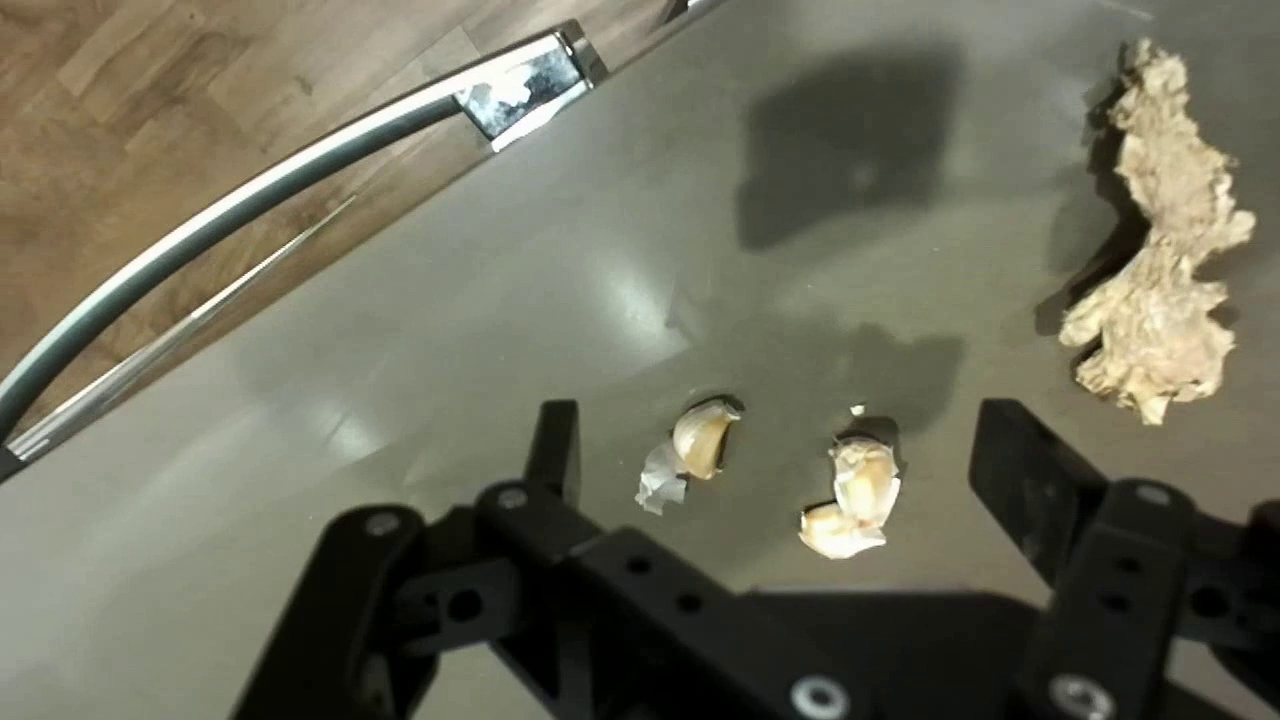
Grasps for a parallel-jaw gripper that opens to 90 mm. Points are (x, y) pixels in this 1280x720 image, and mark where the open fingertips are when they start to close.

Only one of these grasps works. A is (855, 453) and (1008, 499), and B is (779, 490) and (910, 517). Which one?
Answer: B

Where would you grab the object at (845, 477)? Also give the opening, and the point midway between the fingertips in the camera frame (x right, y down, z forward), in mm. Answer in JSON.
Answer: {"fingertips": [[800, 479], [918, 502]], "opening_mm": 44, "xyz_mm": [79, 48, 271]}

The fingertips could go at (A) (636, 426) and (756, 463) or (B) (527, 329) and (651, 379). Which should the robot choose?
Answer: A

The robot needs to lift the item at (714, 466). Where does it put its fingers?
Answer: [[621, 414], [778, 459]]

